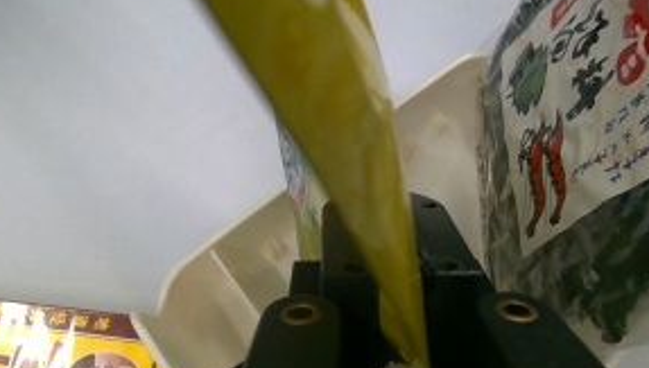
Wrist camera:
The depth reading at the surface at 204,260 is 22 centimetres.
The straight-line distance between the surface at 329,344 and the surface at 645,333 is 10 centimetres.
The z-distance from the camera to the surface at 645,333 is 12 centimetres.
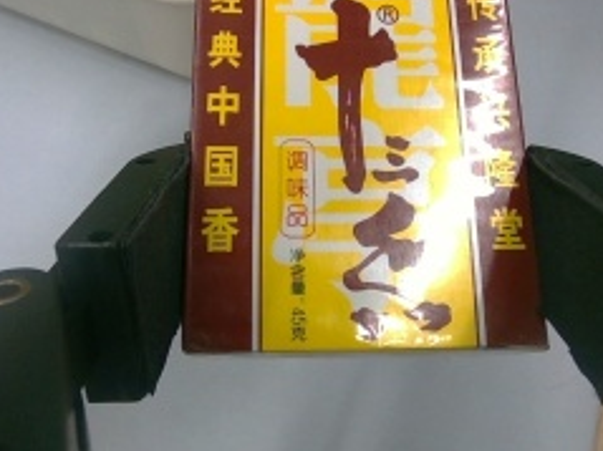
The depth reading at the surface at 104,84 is 23 centimetres.
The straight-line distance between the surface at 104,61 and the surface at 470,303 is 20 centimetres.
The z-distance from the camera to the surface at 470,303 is 8 centimetres.
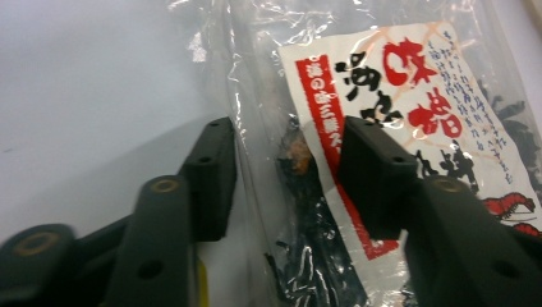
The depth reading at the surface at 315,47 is 10 centimetres.
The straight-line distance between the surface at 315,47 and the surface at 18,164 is 11 centimetres.
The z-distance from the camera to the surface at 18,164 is 9 centimetres.
